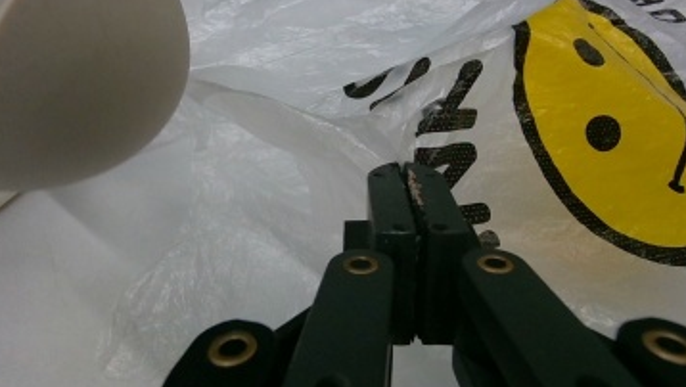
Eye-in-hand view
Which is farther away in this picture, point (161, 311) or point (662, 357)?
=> point (161, 311)
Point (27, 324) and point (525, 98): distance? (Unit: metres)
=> 0.233
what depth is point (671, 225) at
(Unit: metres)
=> 0.121
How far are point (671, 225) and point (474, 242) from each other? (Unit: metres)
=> 0.085
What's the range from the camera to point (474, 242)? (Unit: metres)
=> 0.079
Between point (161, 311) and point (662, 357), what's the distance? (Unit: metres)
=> 0.184
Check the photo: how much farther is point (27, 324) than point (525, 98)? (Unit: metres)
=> 0.070
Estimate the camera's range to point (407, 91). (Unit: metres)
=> 0.158
